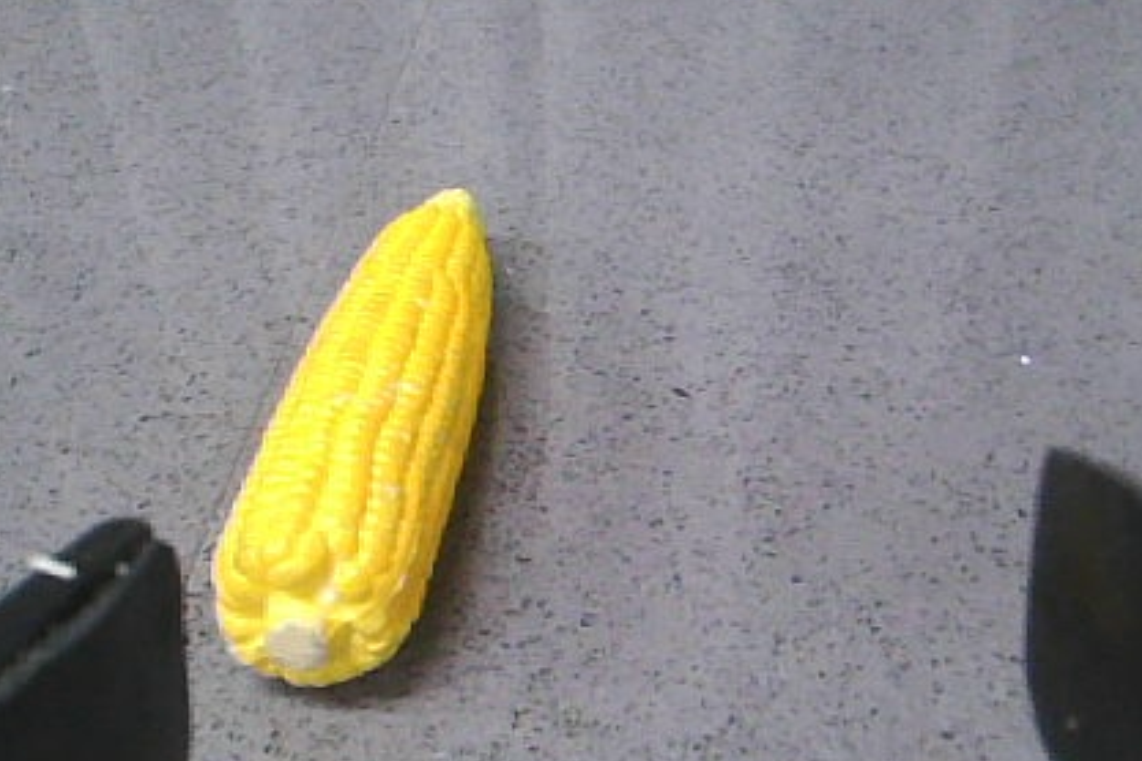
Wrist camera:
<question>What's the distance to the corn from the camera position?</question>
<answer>I'd estimate 29.2 cm.</answer>
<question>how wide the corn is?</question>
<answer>That'd be about 4.8 cm.</answer>
